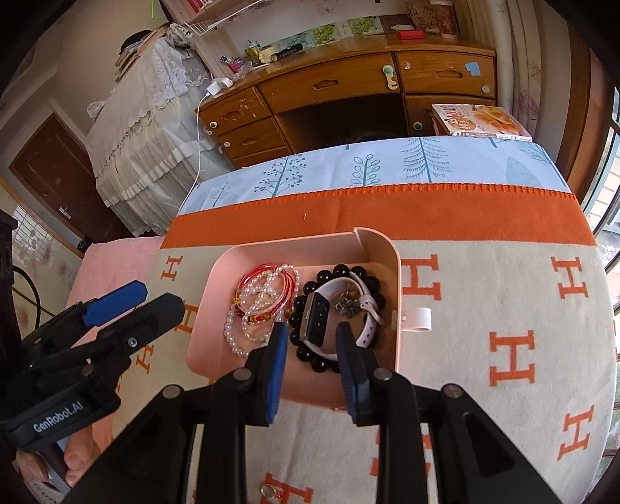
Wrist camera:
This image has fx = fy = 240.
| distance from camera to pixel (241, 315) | 217 mm. |
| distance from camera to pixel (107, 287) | 718 mm. |
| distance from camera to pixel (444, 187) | 221 mm. |
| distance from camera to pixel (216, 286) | 225 mm. |
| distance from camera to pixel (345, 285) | 191 mm. |
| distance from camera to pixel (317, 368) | 172 mm. |
